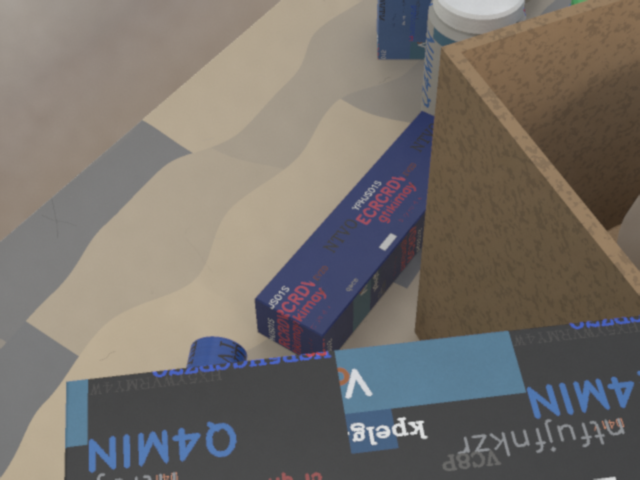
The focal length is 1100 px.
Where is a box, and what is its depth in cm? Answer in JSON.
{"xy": [352, 251], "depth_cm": 65.3}
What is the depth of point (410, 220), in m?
0.667
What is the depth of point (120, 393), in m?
0.282
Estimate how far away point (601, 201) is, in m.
0.628
